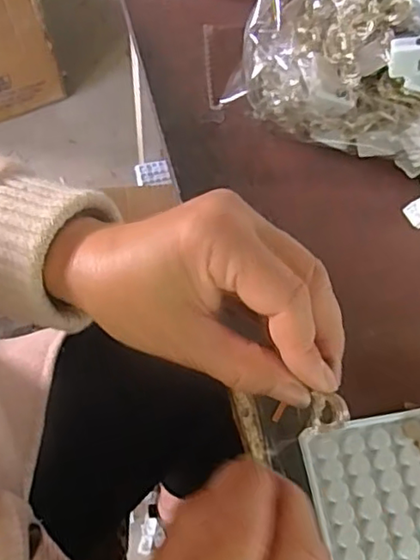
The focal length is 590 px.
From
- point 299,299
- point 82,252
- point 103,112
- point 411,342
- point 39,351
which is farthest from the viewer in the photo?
point 103,112

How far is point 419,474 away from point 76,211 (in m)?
0.247

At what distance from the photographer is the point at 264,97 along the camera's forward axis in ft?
1.261

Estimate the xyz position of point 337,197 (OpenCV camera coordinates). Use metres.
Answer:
(0.092, -0.060, 0.425)

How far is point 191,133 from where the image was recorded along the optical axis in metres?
0.429

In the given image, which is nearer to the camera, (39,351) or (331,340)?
(331,340)

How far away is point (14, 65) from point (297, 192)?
888mm

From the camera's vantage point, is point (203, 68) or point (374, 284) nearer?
point (374, 284)

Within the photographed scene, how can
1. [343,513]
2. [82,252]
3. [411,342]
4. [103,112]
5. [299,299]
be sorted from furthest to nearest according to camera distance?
[103,112] > [411,342] > [343,513] > [82,252] > [299,299]

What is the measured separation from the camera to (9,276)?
27.0 centimetres

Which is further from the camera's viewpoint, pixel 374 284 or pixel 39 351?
pixel 39 351

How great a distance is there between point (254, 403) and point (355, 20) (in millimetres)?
249

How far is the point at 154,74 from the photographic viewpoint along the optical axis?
442mm

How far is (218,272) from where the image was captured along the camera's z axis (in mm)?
232

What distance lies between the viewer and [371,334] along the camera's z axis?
1.261 feet

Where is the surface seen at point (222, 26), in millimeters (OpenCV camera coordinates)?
(10, -204, 460)

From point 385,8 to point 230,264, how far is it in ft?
0.745

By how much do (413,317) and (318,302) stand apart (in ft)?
0.557

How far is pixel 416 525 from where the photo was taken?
345 mm

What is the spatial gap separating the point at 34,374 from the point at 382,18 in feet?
1.209

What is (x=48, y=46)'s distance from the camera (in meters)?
1.093

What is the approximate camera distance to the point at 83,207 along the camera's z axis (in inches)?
11.08

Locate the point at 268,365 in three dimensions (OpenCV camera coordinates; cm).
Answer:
(2.4, 3.5, 24.6)
